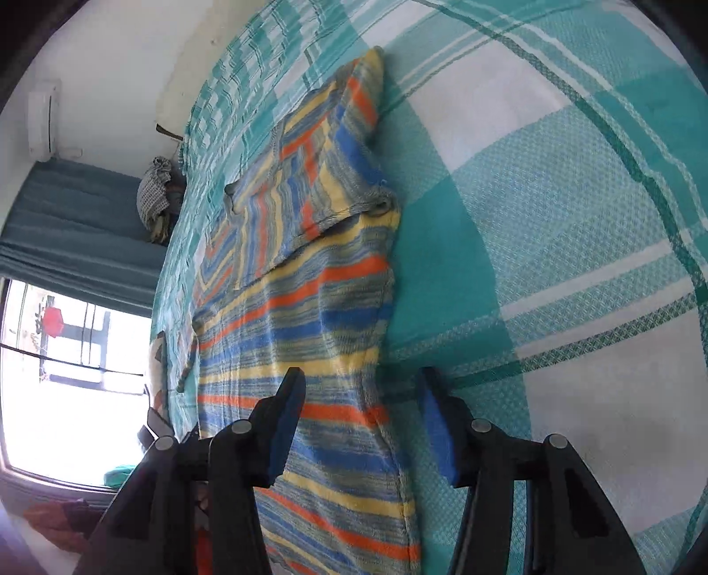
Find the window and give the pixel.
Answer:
[66,376]

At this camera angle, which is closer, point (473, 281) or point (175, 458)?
point (175, 458)

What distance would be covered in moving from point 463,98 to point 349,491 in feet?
0.715

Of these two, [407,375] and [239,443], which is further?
[407,375]

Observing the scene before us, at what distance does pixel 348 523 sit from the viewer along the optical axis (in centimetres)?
11.6

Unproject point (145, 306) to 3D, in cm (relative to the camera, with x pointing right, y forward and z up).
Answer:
(-174.6, 175.5, -4.1)

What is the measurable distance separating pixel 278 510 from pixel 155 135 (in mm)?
2505

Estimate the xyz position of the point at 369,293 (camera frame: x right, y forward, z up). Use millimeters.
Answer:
(6, 133, 4)

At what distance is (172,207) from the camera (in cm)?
192.4

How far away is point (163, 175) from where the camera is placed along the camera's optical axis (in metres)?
1.708

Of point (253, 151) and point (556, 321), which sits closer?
point (556, 321)

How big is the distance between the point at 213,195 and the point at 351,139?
443 millimetres

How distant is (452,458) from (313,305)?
4.95 inches

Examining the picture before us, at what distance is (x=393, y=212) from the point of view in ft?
0.443

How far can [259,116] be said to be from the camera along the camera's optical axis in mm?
356

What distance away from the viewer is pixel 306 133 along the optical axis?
0.211m

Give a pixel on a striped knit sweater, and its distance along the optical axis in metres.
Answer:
(309, 319), 0.170 metres

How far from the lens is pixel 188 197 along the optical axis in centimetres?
120.5

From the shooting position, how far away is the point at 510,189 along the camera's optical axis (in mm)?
90
